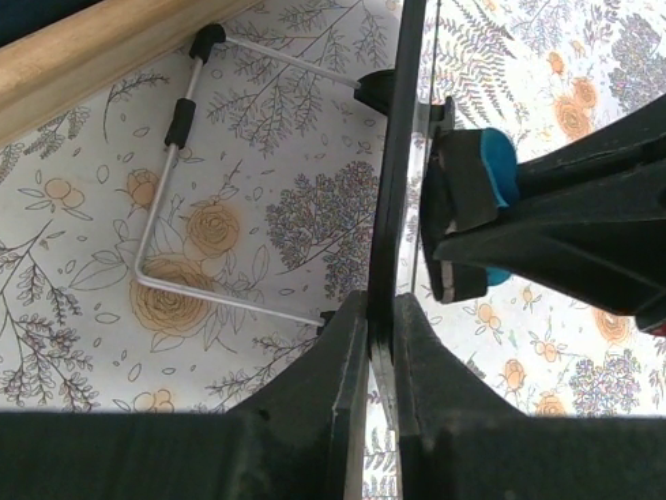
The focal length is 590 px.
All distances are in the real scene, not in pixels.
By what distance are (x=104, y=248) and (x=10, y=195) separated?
0.045 metres

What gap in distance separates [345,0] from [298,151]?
128 millimetres

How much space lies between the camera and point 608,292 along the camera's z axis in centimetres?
20.5

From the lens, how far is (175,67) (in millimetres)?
325

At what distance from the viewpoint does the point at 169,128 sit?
31.4 cm

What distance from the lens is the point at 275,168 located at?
0.338m

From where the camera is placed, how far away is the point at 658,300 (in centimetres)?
19.5

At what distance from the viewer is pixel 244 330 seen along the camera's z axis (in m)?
0.303

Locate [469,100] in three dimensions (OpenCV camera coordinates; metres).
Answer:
(0.103, -0.113, 0.428)

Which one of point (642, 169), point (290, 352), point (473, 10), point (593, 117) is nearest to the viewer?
point (642, 169)

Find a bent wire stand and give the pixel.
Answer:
(153,211)

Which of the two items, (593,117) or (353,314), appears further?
(593,117)

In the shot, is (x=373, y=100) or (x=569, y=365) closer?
(x=373, y=100)

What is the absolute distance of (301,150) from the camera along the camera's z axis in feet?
1.142

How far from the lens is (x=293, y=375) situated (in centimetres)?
9.3

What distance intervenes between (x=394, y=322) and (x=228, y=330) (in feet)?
0.636

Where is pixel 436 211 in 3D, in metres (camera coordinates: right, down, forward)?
(0.036, -0.013, 0.198)

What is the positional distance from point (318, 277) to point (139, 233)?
3.77 inches
